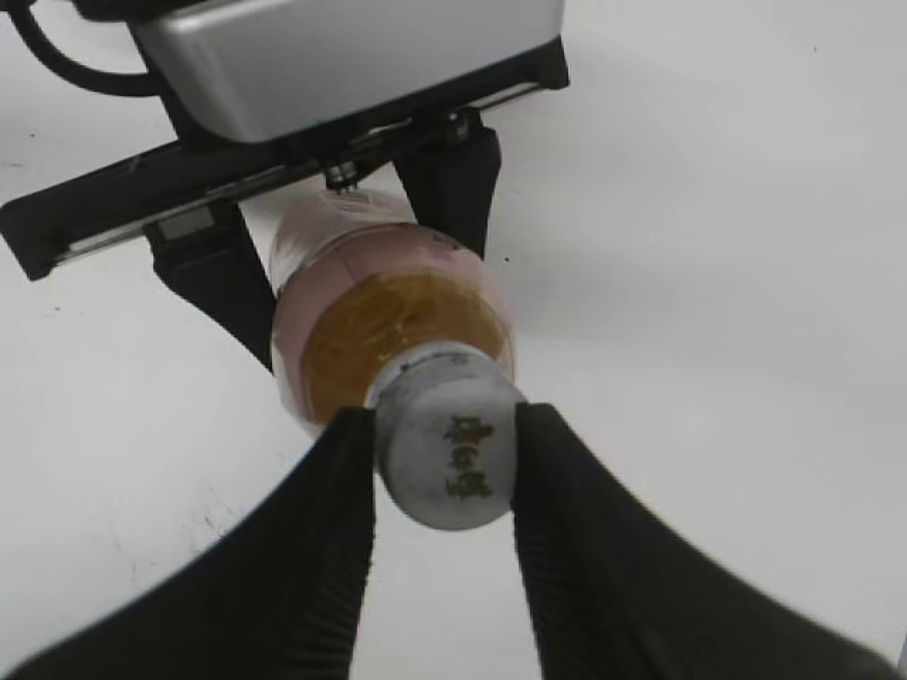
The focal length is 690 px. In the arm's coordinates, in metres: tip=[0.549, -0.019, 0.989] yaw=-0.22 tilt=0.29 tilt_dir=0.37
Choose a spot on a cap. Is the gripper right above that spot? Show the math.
Cap: pixel (451, 454)
Going straight down, the gripper lands at: (450, 460)
Offset right in the image ≈ -0.002 m
Offset up in the image ≈ 0.006 m
Image right, in the arm's axes = (cos(yaw), sin(yaw)) = (cos(-0.22), sin(-0.22)) = (0.976, -0.218)
Image up, in the arm's axes = (-sin(yaw), cos(yaw)) = (0.218, 0.976)
Move = offset right × image right + offset up × image up = -0.002 × (0.976, -0.218) + 0.006 × (0.218, 0.976) = (-0.001, 0.006) m
Target = tip + move = (0.549, -0.019) + (-0.001, 0.006) = (0.548, -0.013) m
Length of the move = √((-0.001)² + 0.006²) = 0.006 m
Lined up (within 0.02 m)? 0.006 < 0.02, so yes
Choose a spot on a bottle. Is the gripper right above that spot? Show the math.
Bottle: pixel (398, 319)
Going straight down, the gripper lands at: (450, 460)
Offset right in the image ≈ -0.004 m
Offset up in the image ≈ 0.019 m
Image right, in the arm's axes = (cos(yaw), sin(yaw)) = (cos(-0.22), sin(-0.22)) = (0.976, -0.218)
Image up, in the arm's axes = (-sin(yaw), cos(yaw)) = (0.218, 0.976)
Move = offset right × image right + offset up × image up = -0.004 × (0.976, -0.218) + 0.019 × (0.218, 0.976) = (0.000, 0.019) m
Target = tip + move = (0.549, -0.019) + (0.000, 0.019) = (0.549, 0.000) m
Length of the move = √(0.000² + 0.019²) = 0.019 m
Lined up (within 0.02 m)? 0.019 < 0.02, so yes
